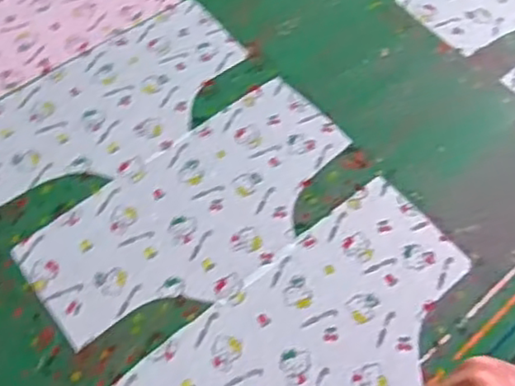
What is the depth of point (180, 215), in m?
0.619
